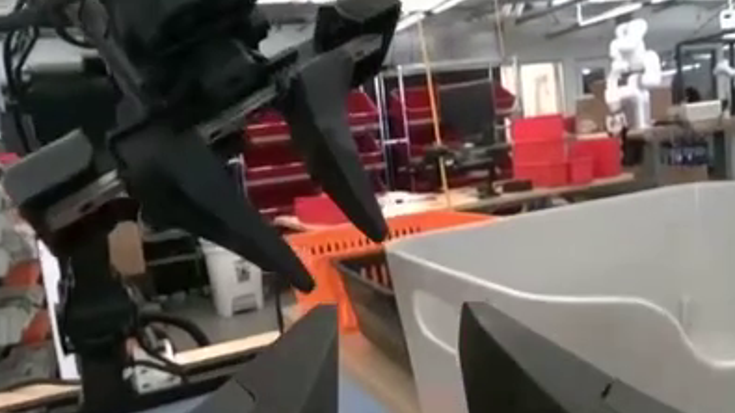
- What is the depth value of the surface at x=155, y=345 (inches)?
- 31.1in
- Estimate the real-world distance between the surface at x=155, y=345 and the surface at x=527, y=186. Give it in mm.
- 2278mm
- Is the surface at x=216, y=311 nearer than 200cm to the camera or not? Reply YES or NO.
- NO
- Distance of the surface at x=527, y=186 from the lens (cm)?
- 281.0cm
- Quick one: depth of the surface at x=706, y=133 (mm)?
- 3182mm
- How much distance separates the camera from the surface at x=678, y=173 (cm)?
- 319.6cm
